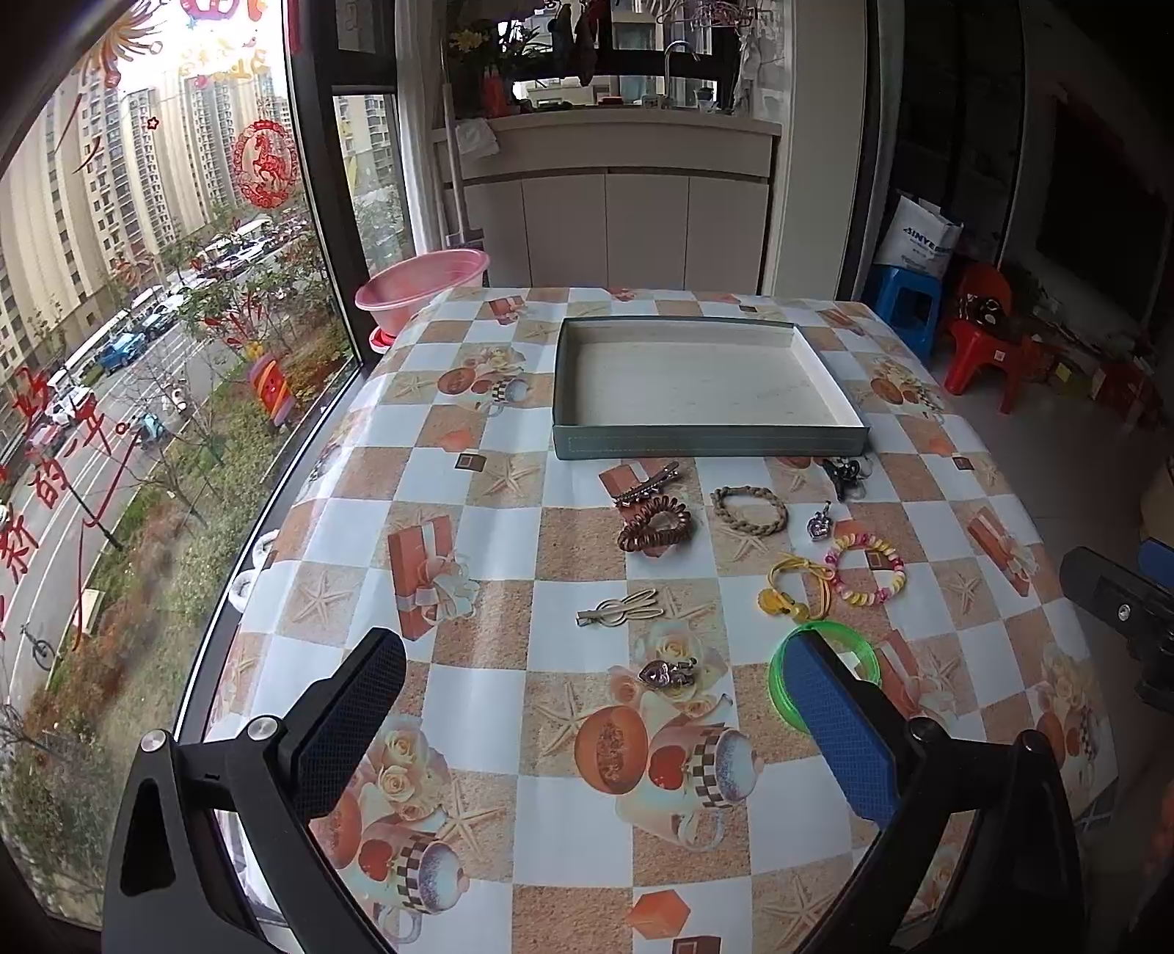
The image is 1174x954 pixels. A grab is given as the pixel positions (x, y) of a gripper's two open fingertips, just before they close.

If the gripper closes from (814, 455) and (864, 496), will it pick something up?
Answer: No

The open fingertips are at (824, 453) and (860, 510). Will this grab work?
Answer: No

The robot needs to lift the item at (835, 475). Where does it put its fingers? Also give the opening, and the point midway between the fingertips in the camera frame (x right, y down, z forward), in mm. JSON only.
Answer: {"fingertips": [[820, 481], [862, 478]], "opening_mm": 46, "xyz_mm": [219, -19, 353]}

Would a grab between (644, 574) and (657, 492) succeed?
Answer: Yes

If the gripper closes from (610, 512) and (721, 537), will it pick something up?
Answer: No

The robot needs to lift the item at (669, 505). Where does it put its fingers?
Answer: [[622, 513], [689, 553]]

